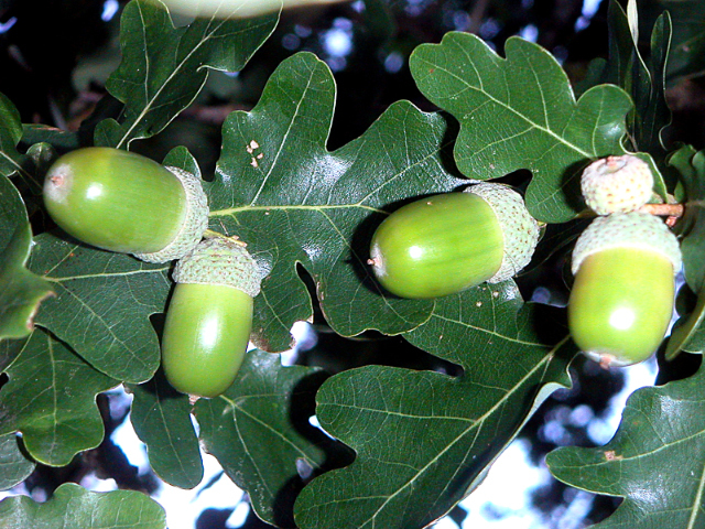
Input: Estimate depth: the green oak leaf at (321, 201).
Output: 0.215 m
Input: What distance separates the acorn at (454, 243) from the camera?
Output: 0.186 m
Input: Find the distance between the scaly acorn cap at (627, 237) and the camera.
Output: 0.176 m
